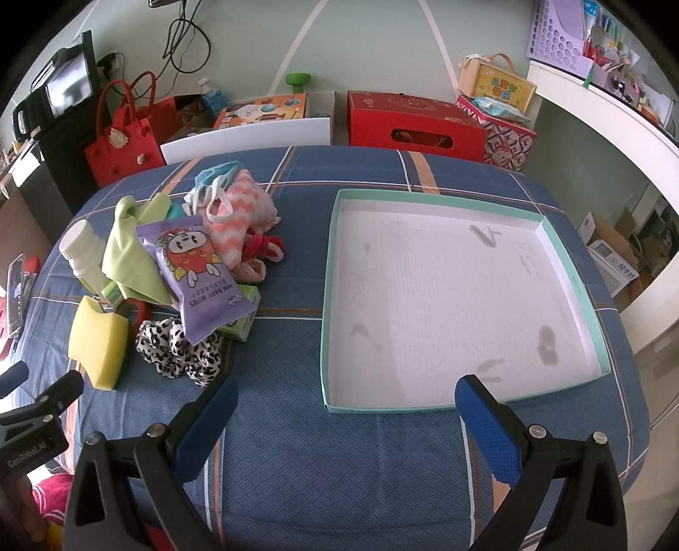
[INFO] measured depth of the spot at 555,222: 32.2cm.
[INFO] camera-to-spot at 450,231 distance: 28.7cm.
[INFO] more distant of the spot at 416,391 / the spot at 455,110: The spot at 455,110.
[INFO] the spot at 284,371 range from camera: 19.8cm.
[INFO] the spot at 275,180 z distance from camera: 34.6cm.
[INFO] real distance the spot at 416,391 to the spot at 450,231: 19.5cm.
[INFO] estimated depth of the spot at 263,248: 22.9cm.
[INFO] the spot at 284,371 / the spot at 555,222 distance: 46.7cm.
